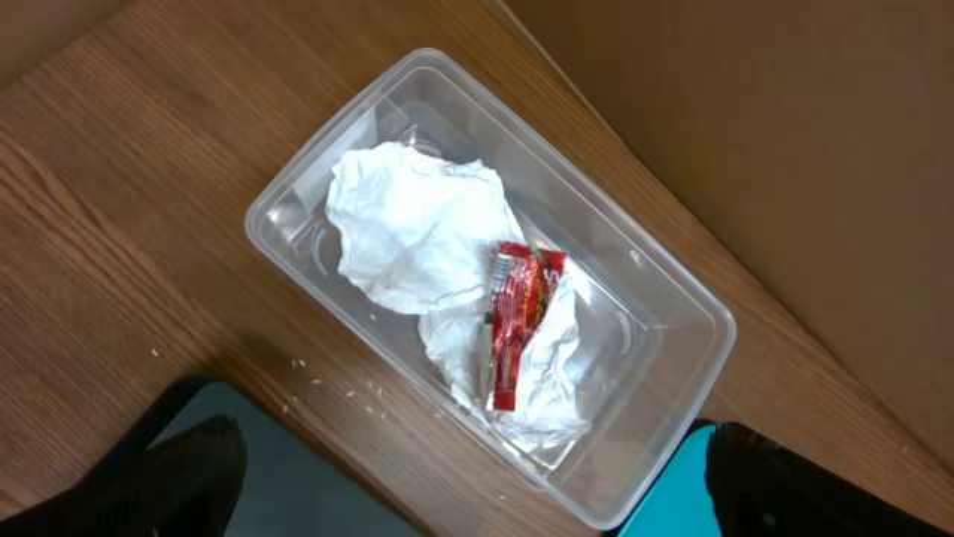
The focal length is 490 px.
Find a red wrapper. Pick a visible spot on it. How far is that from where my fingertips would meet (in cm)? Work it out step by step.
Where the fingertips would meet: pixel (473, 441), depth ≈ 9.5 cm
Red wrapper: pixel (528, 269), depth ≈ 40.1 cm
Ahead = object depth − fingertip depth = 40.1 − 9.5 = 30.6 cm
Right of the fingertips ≈ 4.2 cm
Down from the fingertips ≈ -3.4 cm
Straight-line distance = √(ahead² + right² + down²) = √(30.6² + 4.2² + (-3.4)²) = 31.1 cm
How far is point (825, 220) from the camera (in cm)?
39.2
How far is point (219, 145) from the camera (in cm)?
40.2
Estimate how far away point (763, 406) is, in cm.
47.7
